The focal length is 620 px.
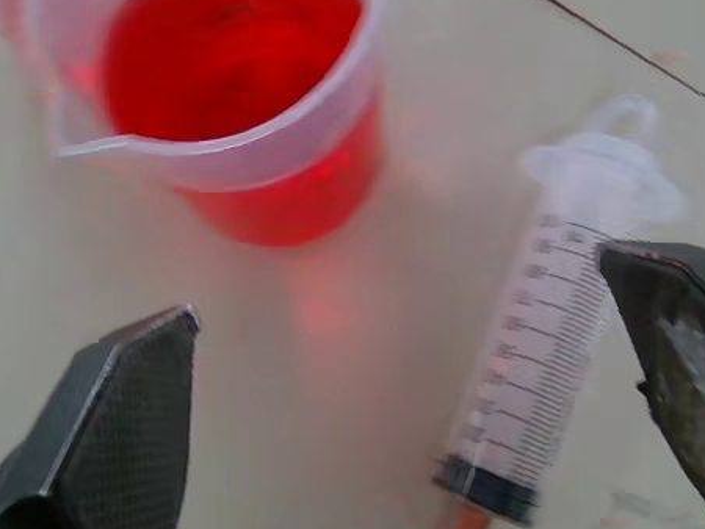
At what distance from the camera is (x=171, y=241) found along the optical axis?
23.0 centimetres

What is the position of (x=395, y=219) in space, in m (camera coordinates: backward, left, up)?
(-0.227, -0.016, 0.016)

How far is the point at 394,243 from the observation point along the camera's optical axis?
0.225 m

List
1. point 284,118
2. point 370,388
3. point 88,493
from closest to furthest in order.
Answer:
point 88,493 < point 284,118 < point 370,388

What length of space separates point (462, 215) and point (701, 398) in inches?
6.13

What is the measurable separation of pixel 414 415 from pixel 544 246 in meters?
0.074

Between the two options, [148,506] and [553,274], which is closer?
[148,506]

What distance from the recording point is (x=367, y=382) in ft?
0.701

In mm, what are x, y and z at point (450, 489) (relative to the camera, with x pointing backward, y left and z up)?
(-201, -32, -73)

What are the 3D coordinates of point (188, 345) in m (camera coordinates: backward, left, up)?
(-0.098, 0.026, -0.013)

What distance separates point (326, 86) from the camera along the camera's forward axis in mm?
147

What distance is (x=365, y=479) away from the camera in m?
0.206

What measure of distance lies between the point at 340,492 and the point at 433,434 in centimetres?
3.7

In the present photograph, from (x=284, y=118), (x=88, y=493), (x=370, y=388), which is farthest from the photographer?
(x=370, y=388)

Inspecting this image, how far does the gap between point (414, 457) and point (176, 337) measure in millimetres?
134

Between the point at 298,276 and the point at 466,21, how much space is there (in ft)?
0.411

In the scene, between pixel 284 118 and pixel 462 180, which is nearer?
pixel 284 118

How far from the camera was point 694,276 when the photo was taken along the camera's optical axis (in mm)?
75

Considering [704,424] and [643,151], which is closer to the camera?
[704,424]

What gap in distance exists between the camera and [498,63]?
0.246 metres

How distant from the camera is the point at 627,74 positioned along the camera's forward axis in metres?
0.244

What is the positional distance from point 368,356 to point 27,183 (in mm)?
149

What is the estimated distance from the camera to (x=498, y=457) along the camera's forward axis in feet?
0.661
